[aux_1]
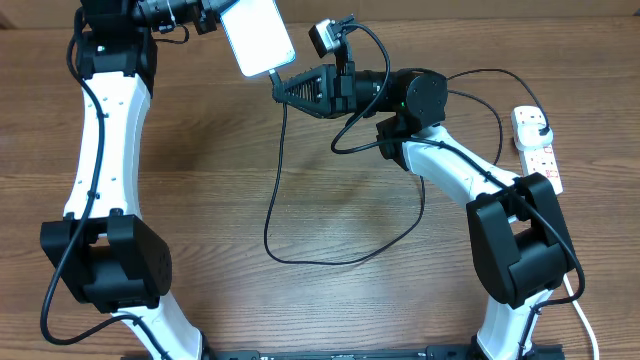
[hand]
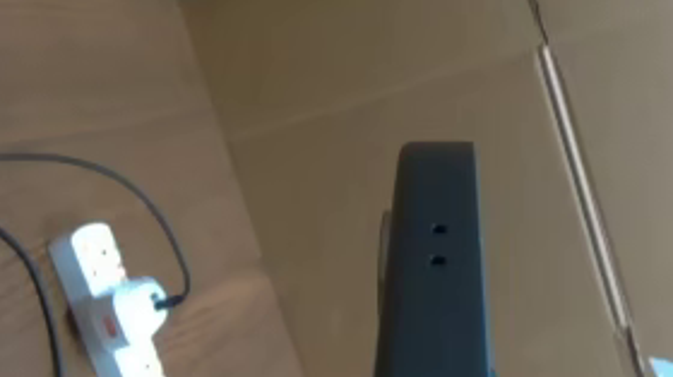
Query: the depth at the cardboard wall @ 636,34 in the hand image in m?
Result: 0.912
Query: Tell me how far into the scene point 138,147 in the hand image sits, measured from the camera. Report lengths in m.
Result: 0.866
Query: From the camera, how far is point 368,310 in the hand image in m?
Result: 1.060
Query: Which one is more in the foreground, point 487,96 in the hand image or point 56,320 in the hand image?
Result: point 56,320 in the hand image
